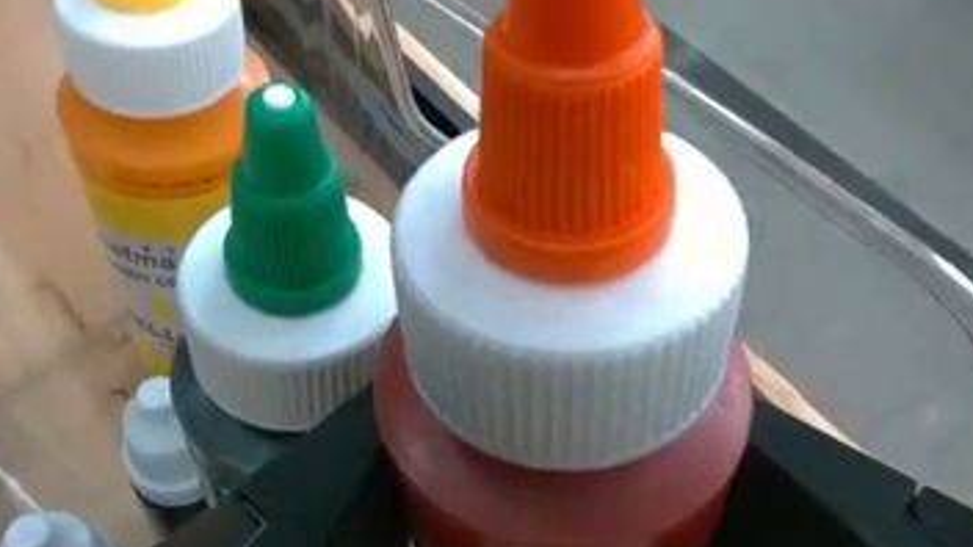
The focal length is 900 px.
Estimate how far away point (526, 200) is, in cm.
6.5
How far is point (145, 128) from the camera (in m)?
0.138
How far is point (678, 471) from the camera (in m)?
0.076
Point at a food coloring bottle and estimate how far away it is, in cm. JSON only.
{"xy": [559, 388], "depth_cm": 6.7}
